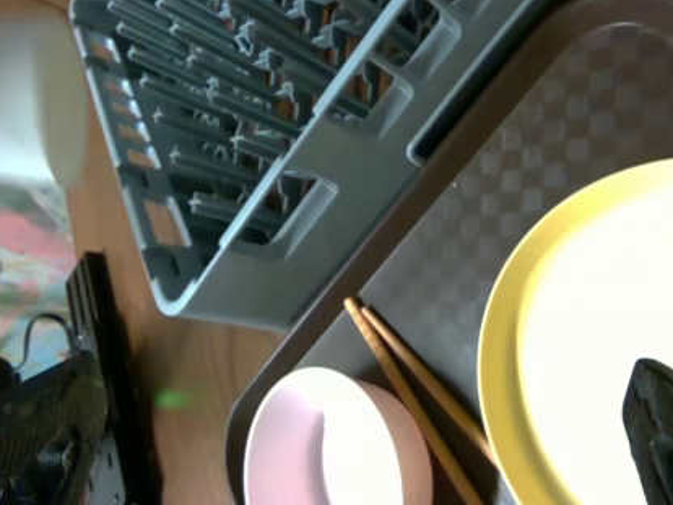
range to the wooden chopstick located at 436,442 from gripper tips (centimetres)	21.8
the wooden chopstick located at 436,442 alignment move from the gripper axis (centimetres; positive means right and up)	(4.2, -16.4)
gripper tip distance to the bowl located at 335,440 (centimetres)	26.7
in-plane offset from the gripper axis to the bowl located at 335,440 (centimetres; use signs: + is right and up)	(-1.5, -20.3)
